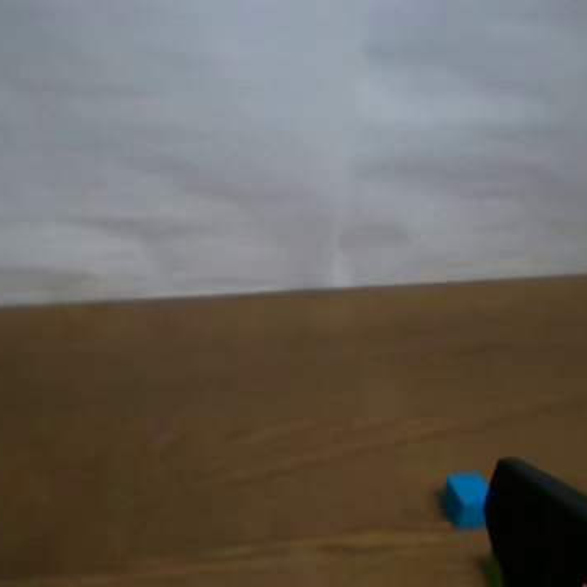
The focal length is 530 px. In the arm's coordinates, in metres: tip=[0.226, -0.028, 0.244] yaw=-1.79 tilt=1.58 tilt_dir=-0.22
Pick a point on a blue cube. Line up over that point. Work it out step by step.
Blue cube: pixel (463, 496)
Going straight down, the gripper lands: below the picture
Gap right in the picture ≈ 0.167 m
Gap up in the picture ≈ 0.221 m
Picture right, in the arm's axes = (cos(yaw), sin(yaw)) = (cos(-1.79), sin(-1.79)) = (-0.217, -0.976)
Picture up, in the arm's axes = (-sin(yaw), cos(yaw)) = (0.976, -0.217)
Move = gap right × picture right + gap up × picture up = 0.167 × (-0.217, -0.976) + 0.221 × (0.976, -0.217) = (0.179, -0.211) m
Goal = tip + move = (0.226, -0.028) + (0.179, -0.211) = (0.405, -0.239) m
Distance to move = √(0.179² + (-0.211)²) = 0.277 m
Lined up before moving (within 0.02 m)? 0.277 ≥ 0.02, so no
